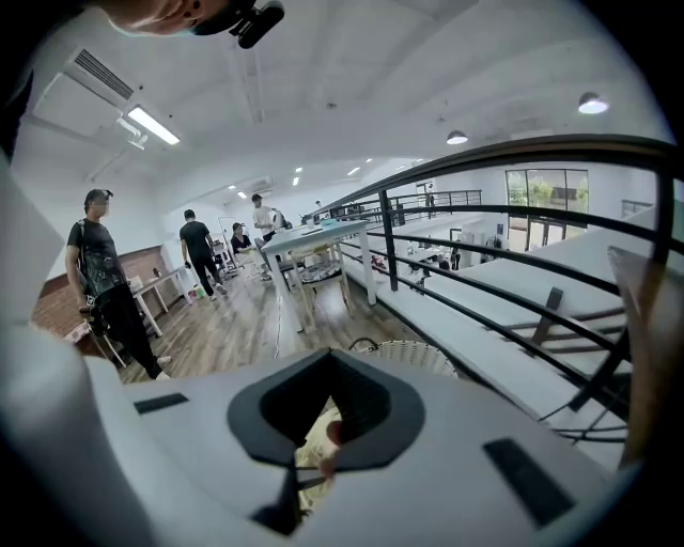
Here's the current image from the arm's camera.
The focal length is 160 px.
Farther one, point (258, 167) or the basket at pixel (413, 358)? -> point (258, 167)
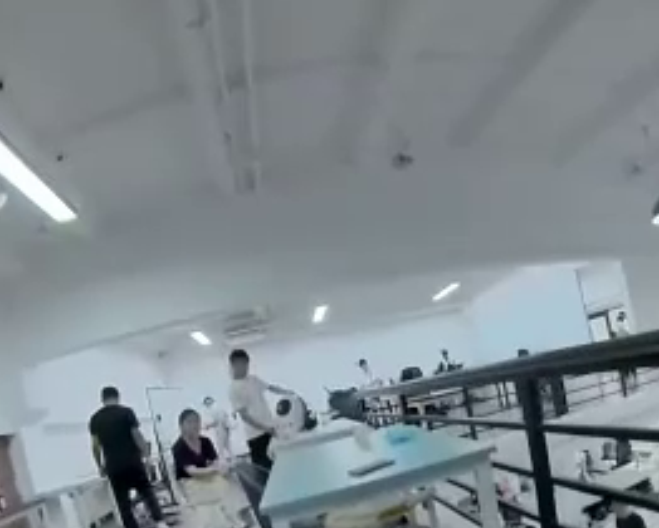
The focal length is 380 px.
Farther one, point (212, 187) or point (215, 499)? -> point (212, 187)
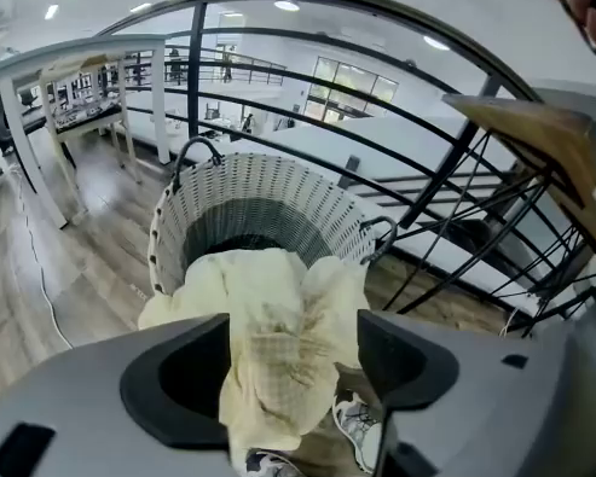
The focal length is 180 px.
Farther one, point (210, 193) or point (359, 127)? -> point (359, 127)
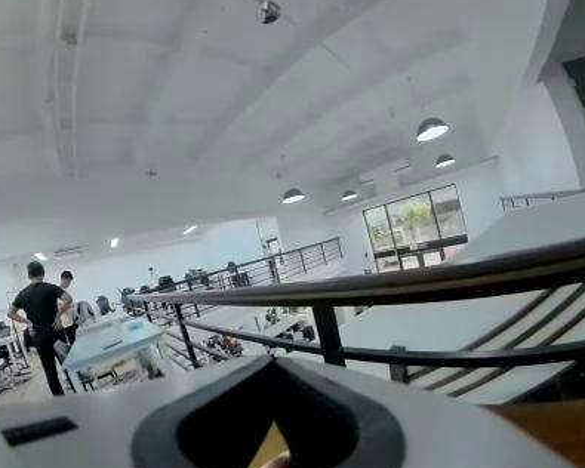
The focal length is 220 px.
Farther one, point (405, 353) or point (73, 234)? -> point (73, 234)
